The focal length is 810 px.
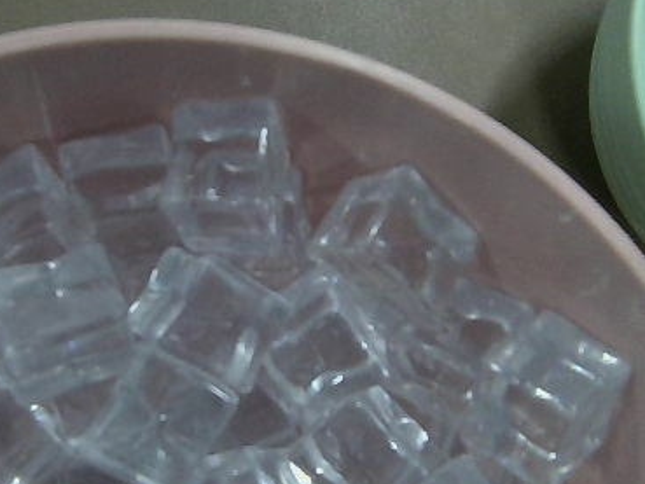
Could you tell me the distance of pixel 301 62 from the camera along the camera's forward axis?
13.5 centimetres

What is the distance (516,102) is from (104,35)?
158 millimetres

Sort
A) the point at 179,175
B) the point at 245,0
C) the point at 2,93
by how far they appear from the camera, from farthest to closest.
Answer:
1. the point at 245,0
2. the point at 179,175
3. the point at 2,93

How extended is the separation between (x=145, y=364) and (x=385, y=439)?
0.168ft

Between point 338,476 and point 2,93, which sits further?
point 338,476

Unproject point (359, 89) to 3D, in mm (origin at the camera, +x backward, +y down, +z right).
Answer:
(-139, -26, 6)

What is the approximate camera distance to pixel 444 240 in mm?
162

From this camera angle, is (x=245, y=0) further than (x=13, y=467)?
Yes

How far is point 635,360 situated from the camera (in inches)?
5.99

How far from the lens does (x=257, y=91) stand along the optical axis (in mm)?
144

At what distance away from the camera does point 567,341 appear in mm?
159

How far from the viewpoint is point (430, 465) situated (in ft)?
0.55

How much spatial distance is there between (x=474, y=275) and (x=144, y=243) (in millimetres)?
67

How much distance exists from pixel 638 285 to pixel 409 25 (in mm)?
131

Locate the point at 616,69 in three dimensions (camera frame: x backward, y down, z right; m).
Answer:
(-0.204, -0.042, 0.071)

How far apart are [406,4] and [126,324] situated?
5.70 inches

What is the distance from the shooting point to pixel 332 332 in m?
0.16

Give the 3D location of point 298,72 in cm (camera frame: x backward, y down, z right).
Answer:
(-13.7, -2.9, -0.4)

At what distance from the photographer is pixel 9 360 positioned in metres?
0.15

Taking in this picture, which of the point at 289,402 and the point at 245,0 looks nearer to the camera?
the point at 289,402

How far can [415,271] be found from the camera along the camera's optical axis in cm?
16.2

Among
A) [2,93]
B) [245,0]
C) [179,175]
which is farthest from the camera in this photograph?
[245,0]

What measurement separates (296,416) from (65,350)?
0.158ft
